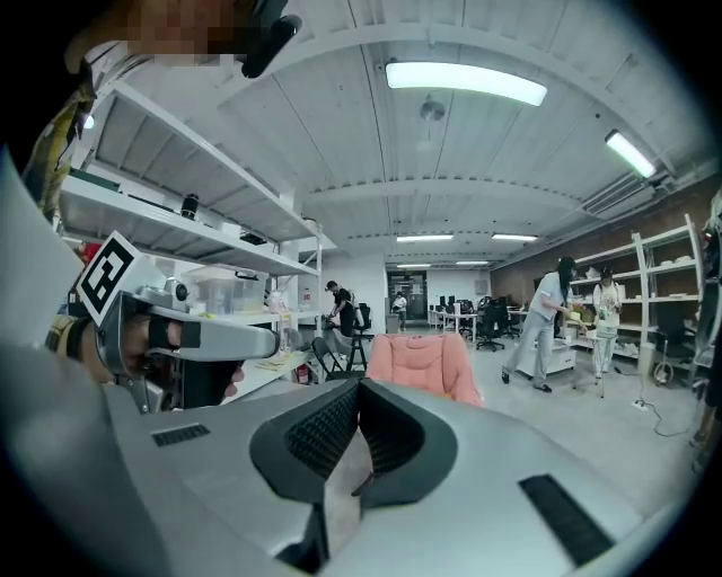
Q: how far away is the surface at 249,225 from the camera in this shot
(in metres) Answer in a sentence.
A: The range from the camera to the surface at 249,225 is 1.43m.
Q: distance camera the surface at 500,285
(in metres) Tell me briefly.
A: The surface at 500,285 lies at roughly 5.16m from the camera.
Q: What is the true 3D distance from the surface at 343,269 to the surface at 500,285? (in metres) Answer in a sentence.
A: Measured point to point, the surface at 343,269 and the surface at 500,285 are 5.62m apart.
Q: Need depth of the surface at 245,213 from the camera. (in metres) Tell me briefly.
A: The surface at 245,213 sits 1.19m from the camera.
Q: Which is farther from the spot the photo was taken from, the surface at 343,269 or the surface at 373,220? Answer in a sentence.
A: Given the surface at 343,269 and the surface at 373,220, the farther one from the lens is the surface at 343,269.
